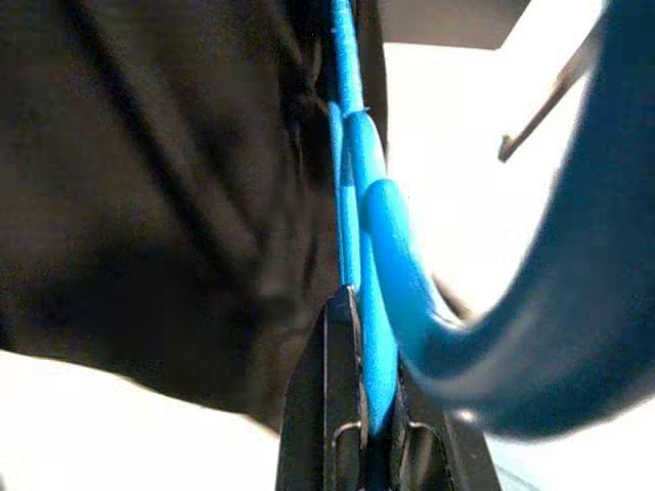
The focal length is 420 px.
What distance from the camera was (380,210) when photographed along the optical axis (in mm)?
67

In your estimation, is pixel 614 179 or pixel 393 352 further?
pixel 393 352

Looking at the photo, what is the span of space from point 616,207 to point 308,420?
52 millimetres

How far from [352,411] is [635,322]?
43 mm

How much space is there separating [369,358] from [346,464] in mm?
17

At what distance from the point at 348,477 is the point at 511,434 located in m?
0.026

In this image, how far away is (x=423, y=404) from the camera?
0.215 feet

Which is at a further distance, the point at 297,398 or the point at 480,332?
the point at 297,398

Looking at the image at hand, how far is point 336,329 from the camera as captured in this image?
0.079m

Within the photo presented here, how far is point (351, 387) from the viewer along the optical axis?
6.8 centimetres

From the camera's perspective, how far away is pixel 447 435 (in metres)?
0.062

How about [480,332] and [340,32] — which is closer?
[480,332]

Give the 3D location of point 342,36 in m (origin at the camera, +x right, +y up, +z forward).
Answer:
(0.004, 0.049, 0.101)

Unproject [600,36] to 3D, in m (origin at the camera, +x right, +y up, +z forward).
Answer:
(0.027, 0.019, 0.041)

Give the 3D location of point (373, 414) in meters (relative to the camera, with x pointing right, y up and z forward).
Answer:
(0.008, -0.031, 0.070)

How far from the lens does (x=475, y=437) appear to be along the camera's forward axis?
0.063 m

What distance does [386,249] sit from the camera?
0.062 meters

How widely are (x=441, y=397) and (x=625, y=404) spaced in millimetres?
22

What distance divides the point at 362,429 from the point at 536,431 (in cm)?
2.9

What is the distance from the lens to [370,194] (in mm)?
70

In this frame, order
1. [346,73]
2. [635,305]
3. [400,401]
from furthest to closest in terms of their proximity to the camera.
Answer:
[346,73] → [400,401] → [635,305]

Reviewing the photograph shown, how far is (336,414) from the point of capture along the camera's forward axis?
0.064 m

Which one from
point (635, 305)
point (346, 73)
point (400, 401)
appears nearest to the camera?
point (635, 305)
